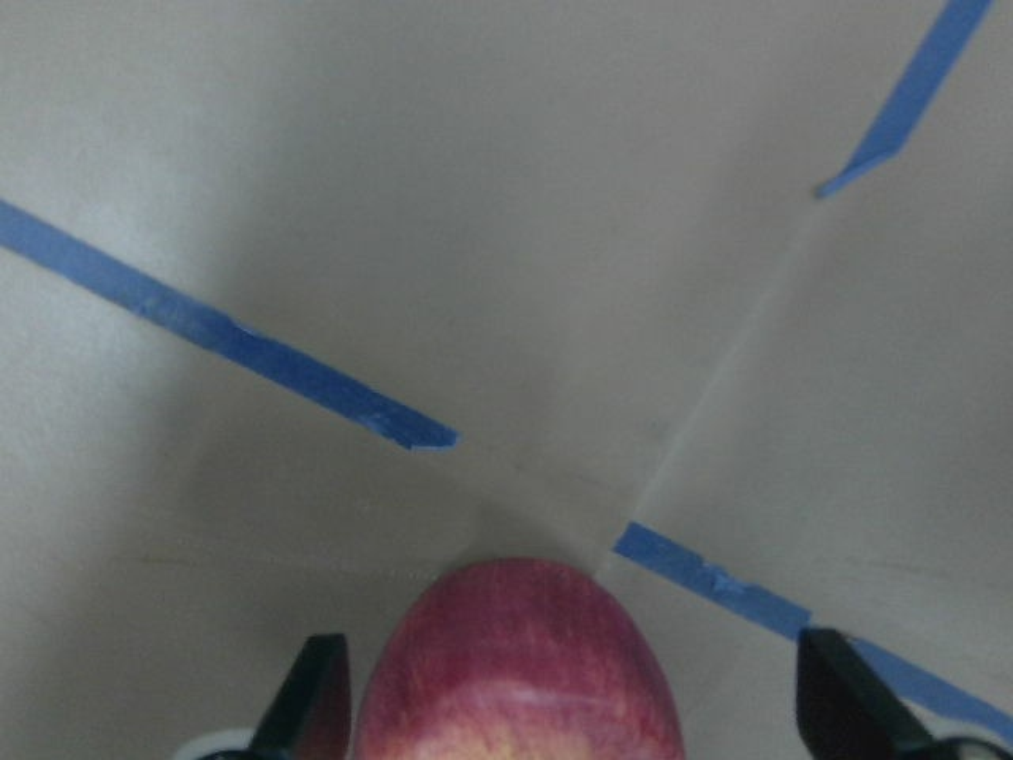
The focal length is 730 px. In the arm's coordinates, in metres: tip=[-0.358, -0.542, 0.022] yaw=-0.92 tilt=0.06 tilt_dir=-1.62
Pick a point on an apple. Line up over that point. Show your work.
Apple: at (515, 661)
Spot straight below the gripper: (567, 646)
Gap right in the image: about -0.012 m
Gap up in the image: about 0.005 m (measured in the arm's xy plane; from this camera angle, the point appears below the landing spot)
Image right, in the arm's axes = (cos(yaw), sin(yaw)) = (cos(-0.92), sin(-0.92)) = (0.606, -0.796)
Image up, in the arm's axes = (-sin(yaw), cos(yaw)) = (0.796, 0.606)
Move = gap right * image right + gap up * image up = -0.012 * (0.606, -0.796) + 0.005 * (0.796, 0.606) = (-0.003, 0.013) m
Target = tip + move = (-0.358, -0.542) + (-0.003, 0.013) = (-0.361, -0.529) m
Distance to move = sqrt((-0.003)^2 + 0.013^2) = 0.013 m
Lined up before the move (within 0.02 m)? 0.013 < 0.02, so yes
